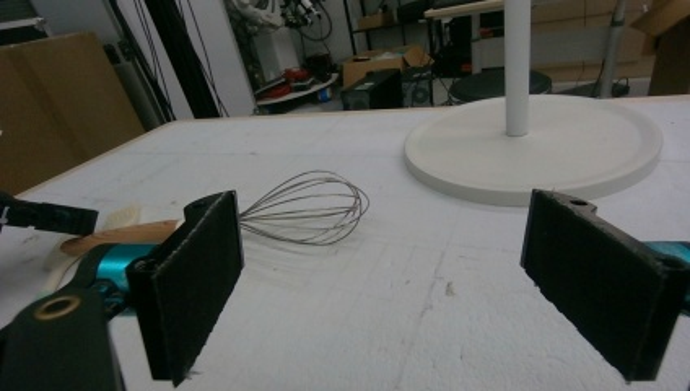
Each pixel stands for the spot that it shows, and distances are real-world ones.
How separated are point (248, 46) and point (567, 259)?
3.351m

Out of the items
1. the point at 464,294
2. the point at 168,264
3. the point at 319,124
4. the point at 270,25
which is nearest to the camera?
the point at 168,264

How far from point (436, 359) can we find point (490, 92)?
3.542ft

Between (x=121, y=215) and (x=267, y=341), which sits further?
(x=121, y=215)

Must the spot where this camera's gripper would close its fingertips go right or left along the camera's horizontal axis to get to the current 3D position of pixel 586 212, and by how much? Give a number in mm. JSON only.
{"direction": "right", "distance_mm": 46}

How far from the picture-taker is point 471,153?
12.07 inches

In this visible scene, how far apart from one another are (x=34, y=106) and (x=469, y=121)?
2033mm

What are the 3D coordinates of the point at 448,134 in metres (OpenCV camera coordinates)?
(0.102, -0.060, 0.351)

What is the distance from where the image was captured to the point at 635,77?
2.109 meters

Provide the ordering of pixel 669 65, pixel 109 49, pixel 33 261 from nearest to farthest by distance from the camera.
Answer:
1. pixel 33 261
2. pixel 669 65
3. pixel 109 49

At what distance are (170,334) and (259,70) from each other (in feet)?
11.074

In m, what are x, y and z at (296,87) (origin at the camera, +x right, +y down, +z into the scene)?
(-0.406, -0.897, 2.959)

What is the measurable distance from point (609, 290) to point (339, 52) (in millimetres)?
3611

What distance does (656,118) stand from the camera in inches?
12.33

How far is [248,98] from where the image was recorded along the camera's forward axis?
2.697 m

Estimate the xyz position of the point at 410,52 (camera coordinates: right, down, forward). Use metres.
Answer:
(0.485, -1.050, 2.621)

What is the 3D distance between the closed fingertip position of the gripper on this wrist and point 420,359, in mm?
95

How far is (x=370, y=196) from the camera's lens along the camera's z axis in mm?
305

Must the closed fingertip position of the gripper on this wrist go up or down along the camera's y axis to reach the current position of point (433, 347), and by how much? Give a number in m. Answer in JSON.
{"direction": "down", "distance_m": 0.068}

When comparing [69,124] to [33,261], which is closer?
[33,261]

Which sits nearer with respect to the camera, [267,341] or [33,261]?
[267,341]

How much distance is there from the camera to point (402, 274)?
8.57 inches

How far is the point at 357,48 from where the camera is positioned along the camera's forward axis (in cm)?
331.0

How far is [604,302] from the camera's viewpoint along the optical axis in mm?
69

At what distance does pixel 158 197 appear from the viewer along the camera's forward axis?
1.317 ft

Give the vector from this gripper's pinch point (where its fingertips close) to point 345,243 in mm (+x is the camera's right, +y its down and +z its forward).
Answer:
(-9, 29, 143)

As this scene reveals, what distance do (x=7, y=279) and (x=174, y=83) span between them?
4.713ft
